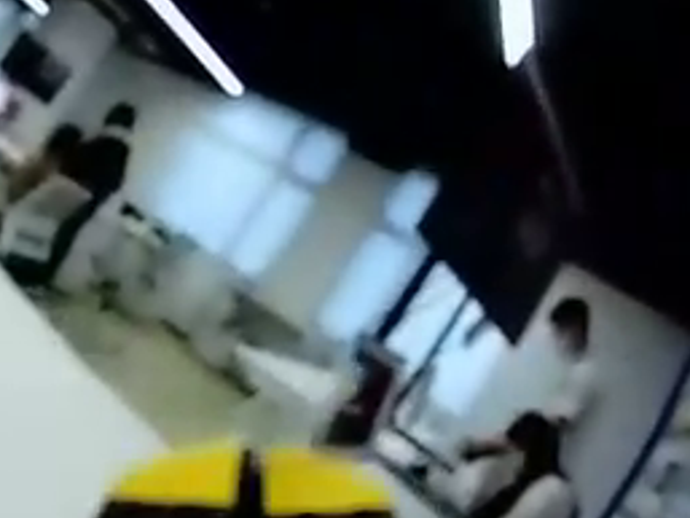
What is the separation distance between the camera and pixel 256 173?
202.67 inches

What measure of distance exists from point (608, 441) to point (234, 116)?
4.45 m

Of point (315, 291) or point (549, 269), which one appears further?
point (315, 291)

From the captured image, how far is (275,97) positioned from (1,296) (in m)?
4.71

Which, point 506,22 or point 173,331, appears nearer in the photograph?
point 506,22

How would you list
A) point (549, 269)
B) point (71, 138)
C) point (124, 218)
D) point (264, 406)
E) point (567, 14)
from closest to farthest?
point (549, 269) < point (264, 406) < point (567, 14) < point (71, 138) < point (124, 218)

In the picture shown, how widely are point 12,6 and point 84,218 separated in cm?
339.9

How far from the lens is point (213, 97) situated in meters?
5.43

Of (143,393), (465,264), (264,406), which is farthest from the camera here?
(143,393)

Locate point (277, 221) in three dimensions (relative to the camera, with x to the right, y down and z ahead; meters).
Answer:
(-0.594, -0.330, 4.966)

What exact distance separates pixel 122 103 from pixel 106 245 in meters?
1.06

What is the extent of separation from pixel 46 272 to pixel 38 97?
1174mm

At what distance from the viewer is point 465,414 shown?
4160 millimetres

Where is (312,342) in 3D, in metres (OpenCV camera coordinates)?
(-0.251, 0.681, 4.565)

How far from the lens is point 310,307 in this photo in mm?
4690

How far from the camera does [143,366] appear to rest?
3.56 meters

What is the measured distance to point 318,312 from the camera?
4663mm

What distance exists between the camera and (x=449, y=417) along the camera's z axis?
13.665 feet

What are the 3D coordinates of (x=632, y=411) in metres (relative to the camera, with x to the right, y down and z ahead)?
(2.211, 1.207, 3.792)

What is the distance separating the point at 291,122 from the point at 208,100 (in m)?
0.94

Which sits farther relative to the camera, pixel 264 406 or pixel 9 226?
pixel 9 226

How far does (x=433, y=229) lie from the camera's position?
813 millimetres

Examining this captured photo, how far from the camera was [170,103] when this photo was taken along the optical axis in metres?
5.48
